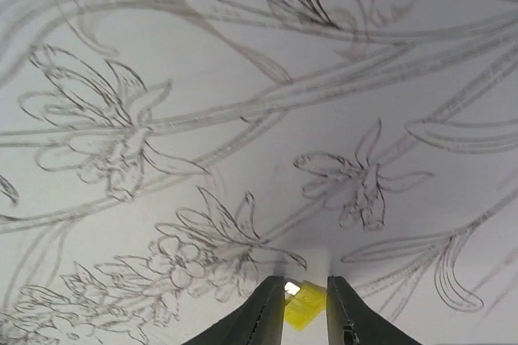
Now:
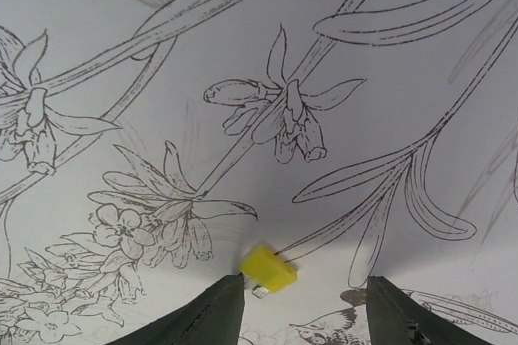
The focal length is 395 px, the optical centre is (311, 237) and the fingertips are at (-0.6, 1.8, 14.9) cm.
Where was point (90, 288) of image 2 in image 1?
[126, 307]
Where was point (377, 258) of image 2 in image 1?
[396, 317]
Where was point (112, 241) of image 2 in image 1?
[164, 269]
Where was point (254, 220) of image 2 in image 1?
[302, 271]
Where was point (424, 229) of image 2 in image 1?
[442, 299]
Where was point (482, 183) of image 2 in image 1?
[498, 269]
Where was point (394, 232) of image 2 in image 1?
[417, 298]
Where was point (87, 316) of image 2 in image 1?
[113, 332]
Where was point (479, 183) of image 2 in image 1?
[496, 269]
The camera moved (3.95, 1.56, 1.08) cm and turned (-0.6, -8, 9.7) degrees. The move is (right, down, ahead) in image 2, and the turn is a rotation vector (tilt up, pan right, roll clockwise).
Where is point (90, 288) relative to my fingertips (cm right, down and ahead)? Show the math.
Match in image 1: (126, 307)
Lens distortion: small
Corrected for the turn = (126, 307) rotated by (0.6, 8, -9.7) degrees = (203, 323)
Disparity in x = 203 - 90 = 113 px
Pixels from centre = 203 - 311 = -108 px
Depth = (focal length * move right - pixels from centre * move ahead) / disparity = (395 * 3.95 - (-108) * 1.08) / 113 = (1560.25 - (-116.64)) / 113 = 1676.89 / 113 = 14.8 cm
Right of the camera = (x - centre x) * depth / focal length = (90 - 311) * 14.8 / 395 = -8.3 cm
Down from the camera = (y - centre y) * depth / focal length = (288 - 237) * 14.8 / 395 = 1.9 cm
Offset = (right, down, depth) - fingertips = (-8.3, 1.9, 14.8) - (-0.6, 1.8, 14.9) = (-7.7, 0.1, -0.1) cm
If I closed now, would that point be between the fingertips? no
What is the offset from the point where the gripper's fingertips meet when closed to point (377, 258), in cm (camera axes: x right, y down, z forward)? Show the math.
Match in image 1: (396, 317)
Lens distortion: small
Corrected for the turn = (396, 317) rotated by (0.6, 8, -9.7) degrees = (468, 295)
Disparity in x = 468 - 377 = 91 px
Pixels from centre = 468 - 311 = 157 px
Depth = (focal length * move right - pixels from centre * move ahead) / disparity = (395 * 3.95 - 157 * 1.08) / 91 = (1560.25 - 169.56) / 91 = 1390.69 / 91 = 15.3 cm
Right of the camera = (x - centre x) * depth / focal length = (377 - 311) * 15.3 / 395 = 2.6 cm
Down from the camera = (y - centre y) * depth / focal length = (258 - 237) * 15.3 / 395 = 0.8 cm
Offset = (right, down, depth) - fingertips = (2.6, 0.8, 15.3) - (-0.6, 1.8, 14.9) = (3.2, -1.0, 0.4) cm
If I closed now, would that point be between the fingertips? maybe
